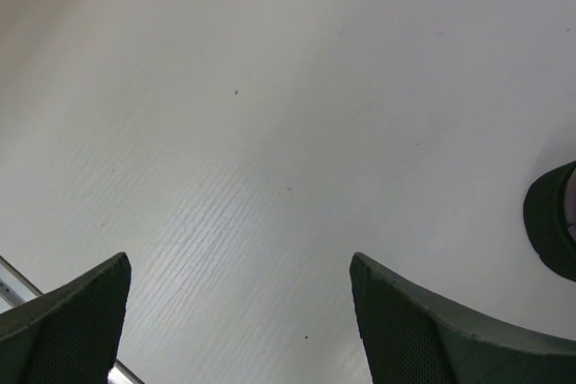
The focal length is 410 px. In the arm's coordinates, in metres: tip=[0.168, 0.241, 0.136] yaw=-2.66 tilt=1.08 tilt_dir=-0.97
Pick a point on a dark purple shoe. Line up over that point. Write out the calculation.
Dark purple shoe: pixel (549, 206)
Spot straight below the gripper: (278, 274)
Offset right in the picture: about 0.156 m
Offset up in the picture: about 0.035 m
Picture right, in the arm's axes = (cos(yaw), sin(yaw)) = (cos(-2.66), sin(-2.66)) = (-0.886, -0.463)
Picture up, in the arm's axes = (-sin(yaw), cos(yaw)) = (0.463, -0.886)
Move = offset right * picture right + offset up * picture up = 0.156 * (-0.886, -0.463) + 0.035 * (0.463, -0.886) = (-0.122, -0.103) m
New position = tip + move = (0.168, 0.241) + (-0.122, -0.103) = (0.046, 0.138) m
Distance to move = sqrt((-0.122)^2 + (-0.103)^2) = 0.160 m
Already lined up (within 0.02 m)? 0.160 >= 0.02, so no
